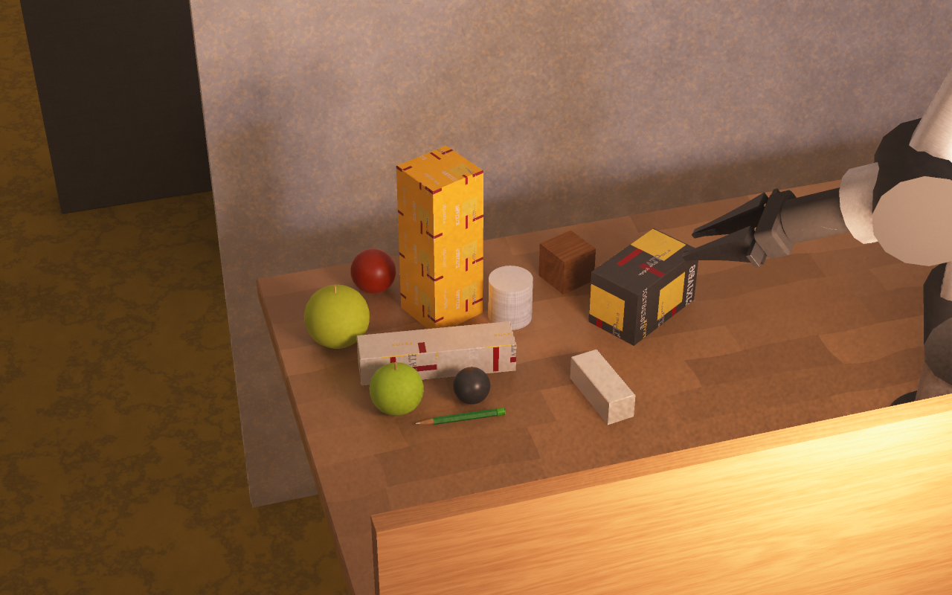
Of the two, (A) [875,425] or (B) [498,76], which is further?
(B) [498,76]

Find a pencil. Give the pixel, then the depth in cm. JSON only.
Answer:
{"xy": [464, 416], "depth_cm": 172.6}

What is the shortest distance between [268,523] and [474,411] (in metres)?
0.984

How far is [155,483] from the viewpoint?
2.689m

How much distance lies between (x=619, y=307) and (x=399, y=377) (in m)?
0.292

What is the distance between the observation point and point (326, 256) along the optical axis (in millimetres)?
2374

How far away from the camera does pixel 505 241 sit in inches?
79.21

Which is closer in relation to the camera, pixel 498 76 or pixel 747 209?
pixel 747 209

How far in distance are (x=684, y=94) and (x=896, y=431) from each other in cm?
114.6

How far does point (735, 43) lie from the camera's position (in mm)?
2361

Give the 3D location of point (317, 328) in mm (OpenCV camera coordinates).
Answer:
(-186, 36, 1794)

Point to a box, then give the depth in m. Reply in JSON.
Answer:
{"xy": [642, 286], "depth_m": 1.804}

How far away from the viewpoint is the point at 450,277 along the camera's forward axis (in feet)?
5.964

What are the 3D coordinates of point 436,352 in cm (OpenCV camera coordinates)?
(-4.6, 6.4, 176.6)

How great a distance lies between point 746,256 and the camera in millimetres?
1514

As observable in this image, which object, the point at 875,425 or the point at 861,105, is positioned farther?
the point at 861,105

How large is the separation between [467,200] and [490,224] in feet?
2.168

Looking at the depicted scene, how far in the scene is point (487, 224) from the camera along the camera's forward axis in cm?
242.9

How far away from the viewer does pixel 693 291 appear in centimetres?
189.9
